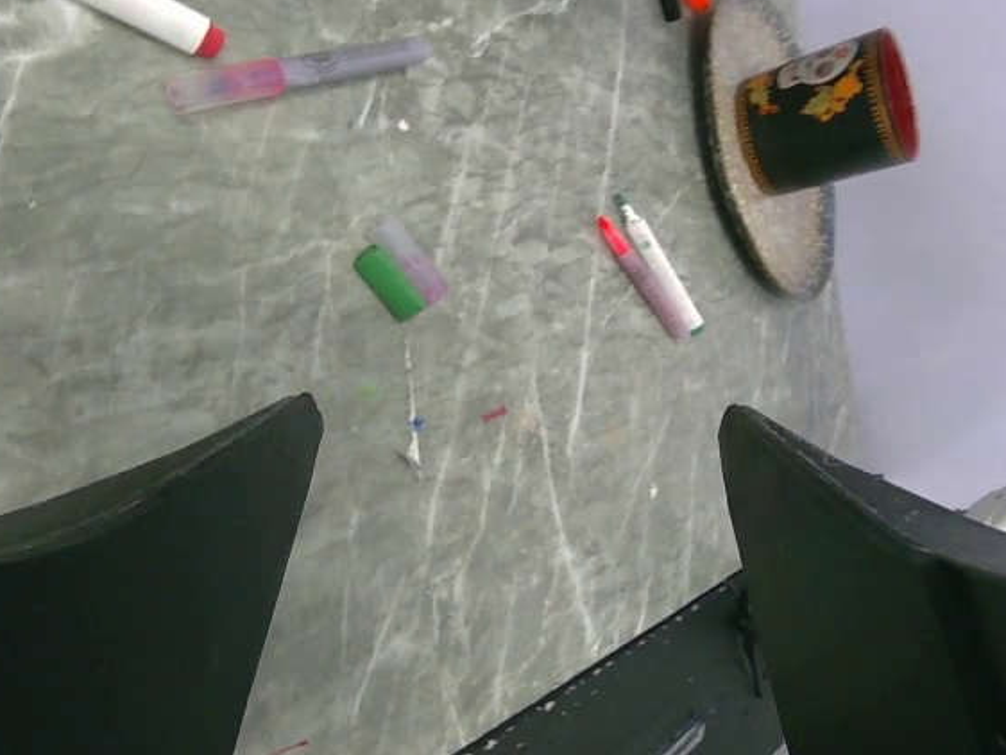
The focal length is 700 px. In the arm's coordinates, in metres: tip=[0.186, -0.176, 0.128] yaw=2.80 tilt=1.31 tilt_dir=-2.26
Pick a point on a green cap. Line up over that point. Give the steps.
Green cap: pixel (375, 265)
Where the gripper would land: (233, 447)
Error right in the picture ≈ 0.041 m
Error up in the picture ≈ 0.072 m
Picture right, in the arm's axes = (cos(yaw), sin(yaw)) = (cos(2.80), sin(2.80)) = (-0.942, 0.335)
Picture up, in the arm's axes = (-sin(yaw), cos(yaw)) = (-0.335, -0.942)
Move = error right × picture right + error up × picture up = 0.041 × (-0.942, 0.335) + 0.072 × (-0.335, -0.942) = (-0.063, -0.054) m
New position = tip + move = (0.186, -0.176) + (-0.063, -0.054) = (0.123, -0.230) m
Distance to move = √((-0.063)² + (-0.054)²) = 0.083 m
Lined up before moving (within 0.02 m)? 0.083 ≥ 0.02, so no
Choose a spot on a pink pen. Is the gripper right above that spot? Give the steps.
Pink pen: pixel (629, 258)
Where the gripper would land: (233, 447)
Error right in the picture ≈ 0.217 m
Error up in the picture ≈ 0.129 m
Picture right, in the arm's axes = (cos(yaw), sin(yaw)) = (cos(2.80), sin(2.80)) = (-0.942, 0.335)
Picture up, in the arm's axes = (-sin(yaw), cos(yaw)) = (-0.335, -0.942)
Move = error right × picture right + error up × picture up = 0.217 × (-0.942, 0.335) + 0.129 × (-0.335, -0.942) = (-0.248, -0.049) m
New position = tip + move = (0.186, -0.176) + (-0.248, -0.049) = (-0.062, -0.225) m
Distance to move = √((-0.248)² + (-0.049)²) = 0.253 m
Lined up (within 0.02 m)? 0.253 ≥ 0.02, so no
